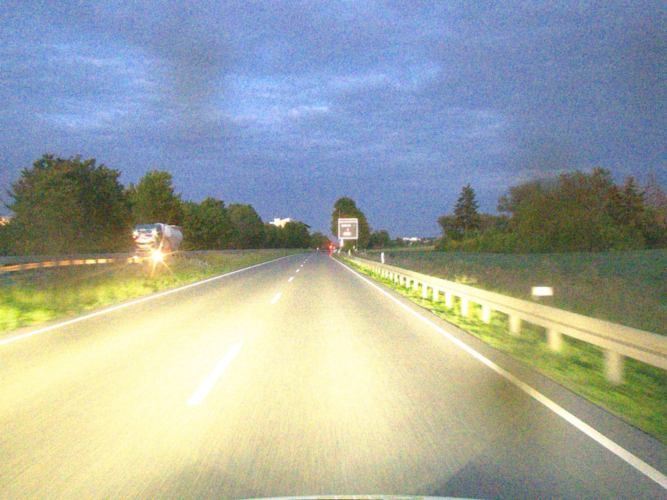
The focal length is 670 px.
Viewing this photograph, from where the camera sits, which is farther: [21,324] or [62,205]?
[62,205]

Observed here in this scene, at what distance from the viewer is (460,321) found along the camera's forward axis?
14.6 m

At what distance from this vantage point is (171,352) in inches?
389

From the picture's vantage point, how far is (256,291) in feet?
76.3

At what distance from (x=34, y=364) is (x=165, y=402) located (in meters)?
3.00

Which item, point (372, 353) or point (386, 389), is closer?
point (386, 389)

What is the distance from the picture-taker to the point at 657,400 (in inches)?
274

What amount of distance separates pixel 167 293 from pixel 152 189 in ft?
200

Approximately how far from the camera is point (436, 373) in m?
8.33

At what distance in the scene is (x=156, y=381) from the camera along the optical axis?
306 inches

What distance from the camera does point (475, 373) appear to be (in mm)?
8336

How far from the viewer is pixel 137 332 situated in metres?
12.1

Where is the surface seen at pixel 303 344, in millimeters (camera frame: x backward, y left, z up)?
(-10899, 480, -1457)

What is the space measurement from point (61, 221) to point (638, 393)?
173 ft

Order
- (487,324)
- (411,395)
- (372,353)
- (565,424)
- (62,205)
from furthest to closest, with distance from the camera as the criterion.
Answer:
(62,205) > (487,324) > (372,353) > (411,395) > (565,424)

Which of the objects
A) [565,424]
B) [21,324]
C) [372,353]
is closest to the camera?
[565,424]

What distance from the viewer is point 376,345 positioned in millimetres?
10724

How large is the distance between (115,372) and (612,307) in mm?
9624

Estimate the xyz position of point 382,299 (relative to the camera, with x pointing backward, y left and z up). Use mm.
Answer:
(-20128, -1469, -1414)

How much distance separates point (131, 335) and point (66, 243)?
48.8m

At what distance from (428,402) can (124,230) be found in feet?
225

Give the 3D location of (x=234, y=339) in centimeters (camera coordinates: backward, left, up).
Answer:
(-1129, 166, -143)

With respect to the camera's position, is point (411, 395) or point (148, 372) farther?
point (148, 372)
